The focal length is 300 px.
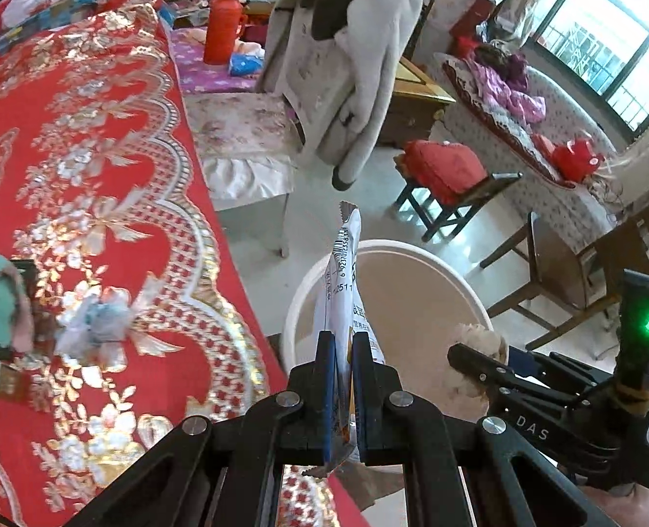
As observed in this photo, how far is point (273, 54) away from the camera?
80.4 cm

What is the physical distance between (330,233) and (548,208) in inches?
59.51

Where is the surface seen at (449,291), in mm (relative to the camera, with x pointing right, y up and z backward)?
(165, -37, -376)

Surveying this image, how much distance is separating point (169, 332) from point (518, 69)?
279.4 centimetres

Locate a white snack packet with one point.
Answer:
(345, 283)

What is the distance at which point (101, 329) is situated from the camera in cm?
15.6

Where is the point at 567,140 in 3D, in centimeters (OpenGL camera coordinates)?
(196.6, 103.3, -170.6)

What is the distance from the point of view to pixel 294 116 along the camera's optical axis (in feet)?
2.797

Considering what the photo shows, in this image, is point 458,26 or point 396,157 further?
point 458,26

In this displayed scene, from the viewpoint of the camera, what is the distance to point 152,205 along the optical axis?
0.800ft

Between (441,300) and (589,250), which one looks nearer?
(441,300)

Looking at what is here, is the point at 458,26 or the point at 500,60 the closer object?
the point at 500,60

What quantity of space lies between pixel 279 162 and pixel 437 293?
0.541 metres

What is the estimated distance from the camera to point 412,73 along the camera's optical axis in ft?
4.911

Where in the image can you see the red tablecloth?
(77,170)

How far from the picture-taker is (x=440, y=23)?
2155 millimetres

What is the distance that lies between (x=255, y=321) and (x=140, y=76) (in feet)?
1.436

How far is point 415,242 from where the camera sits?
1.370m

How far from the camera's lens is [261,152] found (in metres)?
0.728
